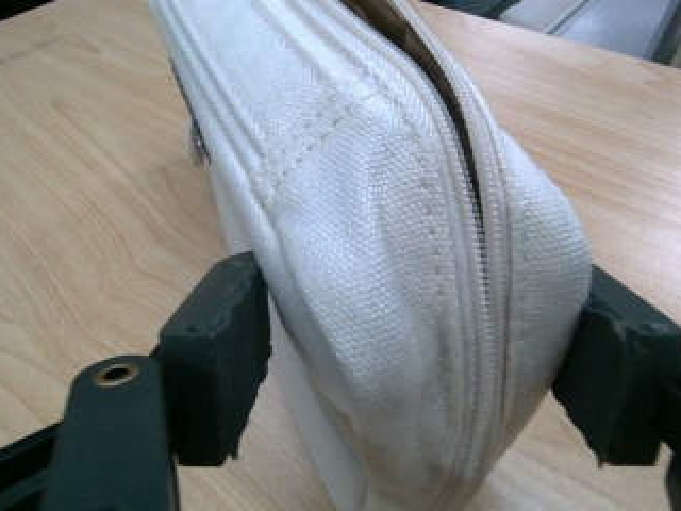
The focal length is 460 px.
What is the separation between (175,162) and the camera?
0.25 meters

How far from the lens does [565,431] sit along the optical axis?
0.469 ft

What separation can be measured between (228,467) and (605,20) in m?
2.03

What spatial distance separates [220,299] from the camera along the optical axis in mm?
77

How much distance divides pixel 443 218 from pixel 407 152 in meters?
0.01

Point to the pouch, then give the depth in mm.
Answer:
[390,233], 71 mm

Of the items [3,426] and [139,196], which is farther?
[139,196]

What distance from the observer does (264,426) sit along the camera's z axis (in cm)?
15.3

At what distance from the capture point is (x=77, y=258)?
0.21 meters

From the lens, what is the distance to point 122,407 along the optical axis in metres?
0.06

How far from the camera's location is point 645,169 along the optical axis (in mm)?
216

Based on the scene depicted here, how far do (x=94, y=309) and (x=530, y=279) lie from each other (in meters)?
0.18

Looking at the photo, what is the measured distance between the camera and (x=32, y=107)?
29.9cm

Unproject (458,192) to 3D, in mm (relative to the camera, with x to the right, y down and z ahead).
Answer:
(18, -10, 71)

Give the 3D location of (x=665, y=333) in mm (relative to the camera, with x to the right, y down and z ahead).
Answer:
(47, 11, 65)

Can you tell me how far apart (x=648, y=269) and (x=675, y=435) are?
0.455ft

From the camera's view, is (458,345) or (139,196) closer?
(458,345)

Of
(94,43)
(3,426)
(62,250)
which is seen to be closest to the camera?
(3,426)
